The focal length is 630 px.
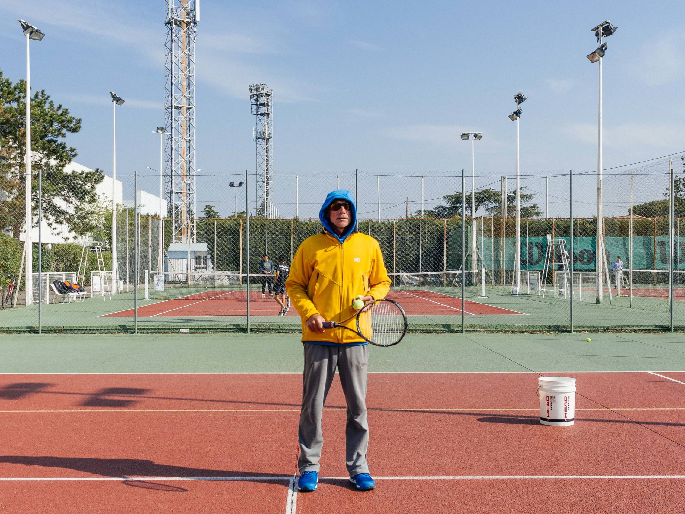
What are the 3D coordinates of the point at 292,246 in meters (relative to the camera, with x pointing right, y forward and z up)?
(-1.85, 23.04, 0.39)

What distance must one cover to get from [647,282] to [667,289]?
72 cm

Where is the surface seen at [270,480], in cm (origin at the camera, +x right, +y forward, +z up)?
(-48, 415, -148)

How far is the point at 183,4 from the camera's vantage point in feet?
151

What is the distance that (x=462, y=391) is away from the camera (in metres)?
7.07

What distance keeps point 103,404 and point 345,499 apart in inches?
141

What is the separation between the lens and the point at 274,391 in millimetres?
7040

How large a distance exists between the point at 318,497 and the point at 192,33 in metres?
46.6

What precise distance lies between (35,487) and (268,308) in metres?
15.3

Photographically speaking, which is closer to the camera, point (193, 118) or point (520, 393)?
point (520, 393)

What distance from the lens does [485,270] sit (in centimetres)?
2445

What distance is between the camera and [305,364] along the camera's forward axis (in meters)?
4.08

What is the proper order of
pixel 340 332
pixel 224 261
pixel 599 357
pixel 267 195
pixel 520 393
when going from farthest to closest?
pixel 224 261, pixel 267 195, pixel 599 357, pixel 520 393, pixel 340 332

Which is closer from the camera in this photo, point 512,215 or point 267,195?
point 267,195

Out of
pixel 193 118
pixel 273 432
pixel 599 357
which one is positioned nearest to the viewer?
pixel 273 432

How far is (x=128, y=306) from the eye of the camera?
1915cm

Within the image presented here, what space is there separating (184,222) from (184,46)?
61.4 feet

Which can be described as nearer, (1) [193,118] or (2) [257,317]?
(2) [257,317]

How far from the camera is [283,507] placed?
12.1 feet

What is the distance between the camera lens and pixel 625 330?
12666 mm

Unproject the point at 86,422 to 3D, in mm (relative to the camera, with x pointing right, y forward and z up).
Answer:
(-2329, 5664, -1504)

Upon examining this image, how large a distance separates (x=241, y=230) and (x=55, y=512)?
65.6 ft

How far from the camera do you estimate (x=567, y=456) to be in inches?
184
